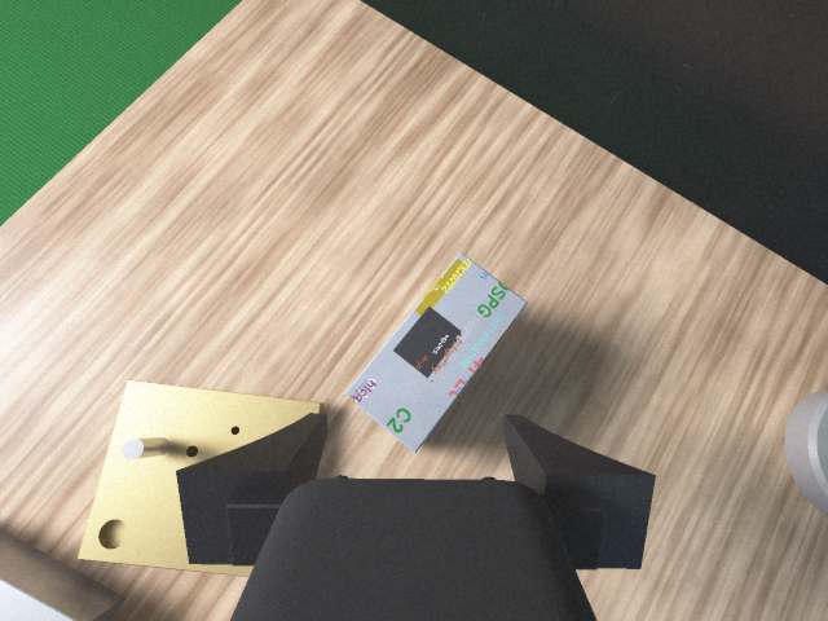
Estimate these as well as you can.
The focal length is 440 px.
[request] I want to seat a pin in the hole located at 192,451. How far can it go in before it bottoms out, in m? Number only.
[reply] 0.010
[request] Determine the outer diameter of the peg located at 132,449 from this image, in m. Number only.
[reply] 0.011
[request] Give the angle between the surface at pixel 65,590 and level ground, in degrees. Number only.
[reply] 90
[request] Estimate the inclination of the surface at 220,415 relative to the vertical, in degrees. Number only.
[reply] 90
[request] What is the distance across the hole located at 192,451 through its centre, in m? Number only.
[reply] 0.007
